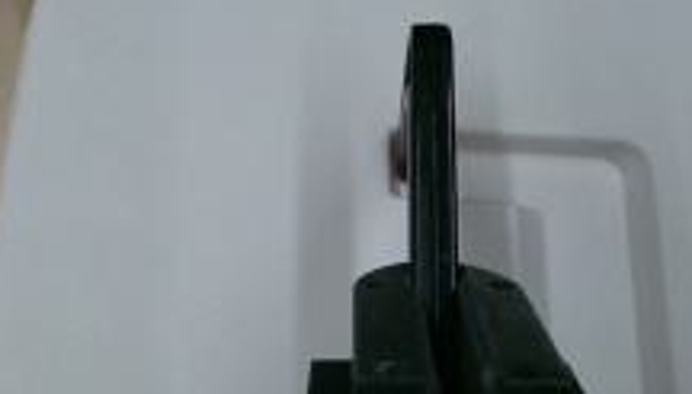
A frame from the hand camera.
(1) What depth does the camera see the lid seen at (x=164, y=206) at? No need to be exact.
Solution: 14 centimetres
(2) Judging from the image, how far is the lid seen at (x=164, y=206) from the handle seen at (x=430, y=148)? No need to be exact.
Solution: 6 centimetres
(3) Say which is more distant from the camera: point (x=635, y=17) or the handle seen at (x=430, y=148).
Solution: point (x=635, y=17)
(4) Estimate the distance from the camera to point (x=251, y=65). No need to be exact.
Solution: 16 centimetres
(5) Estimate depth: point (x=376, y=222). No need to be exact.
Solution: 14 centimetres
(6) Is point (x=360, y=72) more distant from the camera than 20 centimetres? Return a boolean.
Solution: false
(7) Can you tell me whether point (x=27, y=257) or point (x=520, y=168) is closer to the camera?
Solution: point (x=27, y=257)
(8) Find the depth of point (x=11, y=325). No need to be exact.
Solution: 12 centimetres
